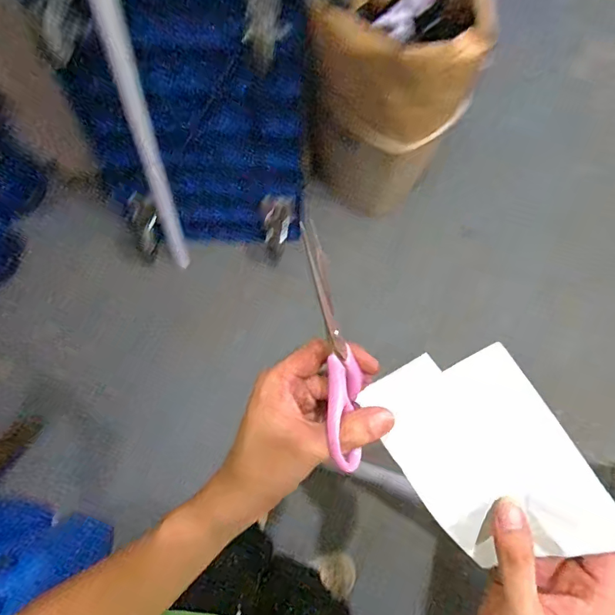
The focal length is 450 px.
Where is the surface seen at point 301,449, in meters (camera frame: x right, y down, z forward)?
(-0.005, 0.094, 0.295)

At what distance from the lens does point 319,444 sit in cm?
29.7

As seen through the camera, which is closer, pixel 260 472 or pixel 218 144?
pixel 260 472

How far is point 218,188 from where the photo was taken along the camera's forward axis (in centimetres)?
136.5

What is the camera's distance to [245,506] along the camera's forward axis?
0.993ft

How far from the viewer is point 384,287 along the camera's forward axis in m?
1.56

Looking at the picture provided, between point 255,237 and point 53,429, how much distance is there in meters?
0.80

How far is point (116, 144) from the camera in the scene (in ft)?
4.04

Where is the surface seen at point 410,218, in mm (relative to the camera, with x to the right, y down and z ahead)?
(376, -322, 1661)

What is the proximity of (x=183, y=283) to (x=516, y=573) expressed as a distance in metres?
1.37

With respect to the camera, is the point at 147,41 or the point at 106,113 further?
the point at 106,113

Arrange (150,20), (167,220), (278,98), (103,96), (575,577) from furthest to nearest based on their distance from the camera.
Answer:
(167,220) → (278,98) → (103,96) → (150,20) → (575,577)

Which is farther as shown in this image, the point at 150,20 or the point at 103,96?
the point at 103,96

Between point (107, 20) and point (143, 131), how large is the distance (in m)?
0.26

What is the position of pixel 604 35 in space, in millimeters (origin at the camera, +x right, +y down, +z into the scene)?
(1340, -1225, 2078)

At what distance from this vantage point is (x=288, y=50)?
3.820 ft

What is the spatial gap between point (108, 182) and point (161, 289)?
37.7 cm

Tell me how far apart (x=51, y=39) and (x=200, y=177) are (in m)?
0.48

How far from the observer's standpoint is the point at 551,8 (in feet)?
6.63

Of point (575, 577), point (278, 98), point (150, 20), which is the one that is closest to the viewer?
point (575, 577)

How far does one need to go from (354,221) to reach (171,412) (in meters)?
0.89

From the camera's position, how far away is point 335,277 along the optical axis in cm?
154.7

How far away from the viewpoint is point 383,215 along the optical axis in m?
1.47
